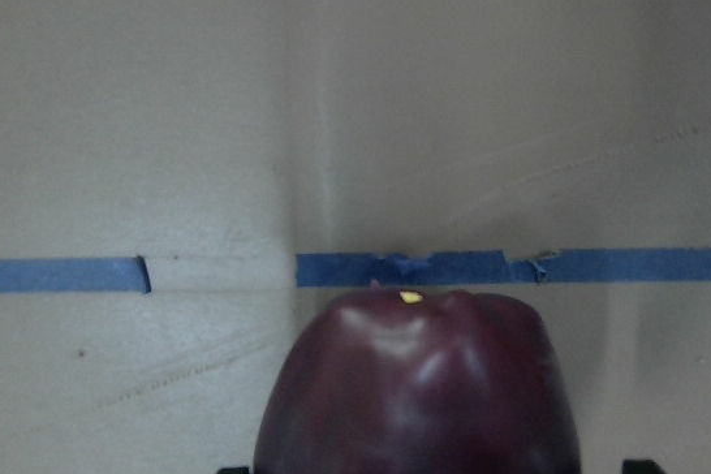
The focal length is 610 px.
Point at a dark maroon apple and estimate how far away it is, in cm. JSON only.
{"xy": [418, 449], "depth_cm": 13.9}
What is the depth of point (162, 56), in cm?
15.9
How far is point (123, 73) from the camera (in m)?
0.160
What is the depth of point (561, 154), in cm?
16.6
